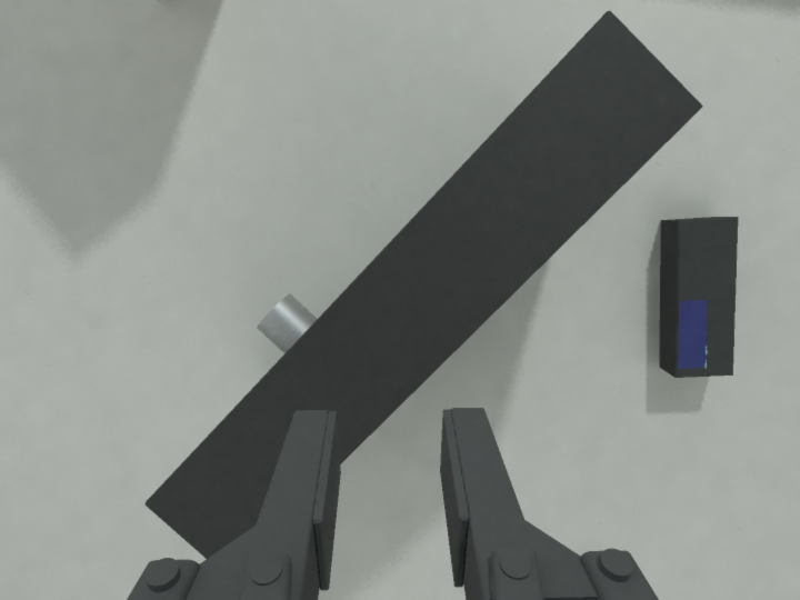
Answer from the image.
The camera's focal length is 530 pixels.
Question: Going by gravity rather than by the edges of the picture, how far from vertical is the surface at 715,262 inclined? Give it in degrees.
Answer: 90

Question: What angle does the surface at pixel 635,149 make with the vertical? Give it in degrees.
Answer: 90

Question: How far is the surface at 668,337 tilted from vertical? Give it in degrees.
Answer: 0

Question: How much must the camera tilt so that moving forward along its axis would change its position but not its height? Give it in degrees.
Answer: 80

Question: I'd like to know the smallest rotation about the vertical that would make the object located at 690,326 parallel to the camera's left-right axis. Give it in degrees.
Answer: 86

